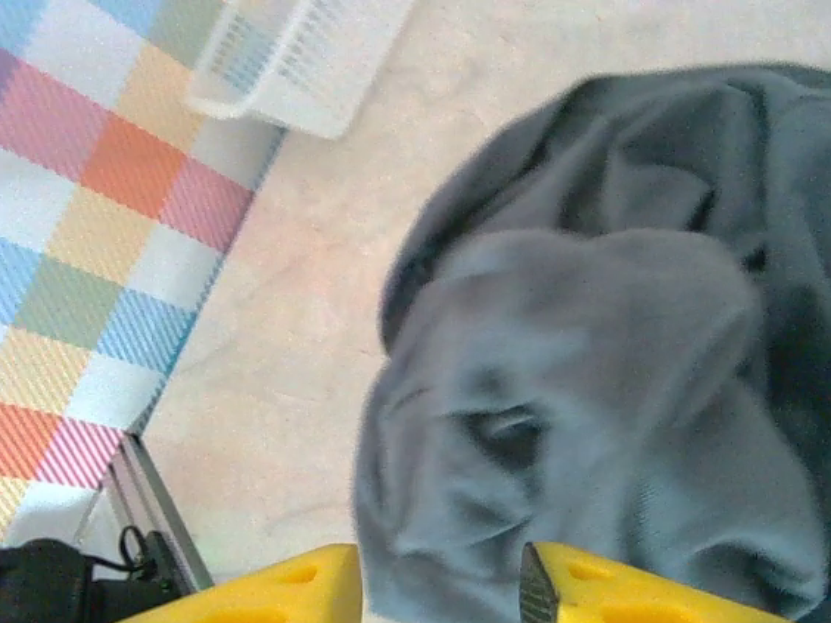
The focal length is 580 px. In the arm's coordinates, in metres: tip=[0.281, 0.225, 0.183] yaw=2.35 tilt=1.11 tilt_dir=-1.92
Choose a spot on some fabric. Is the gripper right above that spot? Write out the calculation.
Fabric: at (647, 315)
Going straight down, the gripper lands at: (757, 615)
Gap right in the image ≈ 0.022 m, ignoring height (the point only appears left of the landing spot because of the viewpoint)
Gap up in the image ≈ 0.064 m
Image right, in the arm's axes = (cos(yaw), sin(yaw)) = (cos(2.35), sin(2.35)) = (-0.703, 0.711)
Image up, in the arm's axes = (-sin(yaw), cos(yaw)) = (-0.711, -0.703)
Move = gap right × image right + gap up × image up = 0.022 × (-0.703, 0.711) + 0.064 × (-0.711, -0.703) = (-0.061, -0.029) m
Target = tip + move = (0.281, 0.225) + (-0.061, -0.029) = (0.220, 0.196) m
Length of the move = √((-0.061)² + (-0.029)²) = 0.068 m
Lined up (within 0.02 m)? 0.068 ≥ 0.02, so no
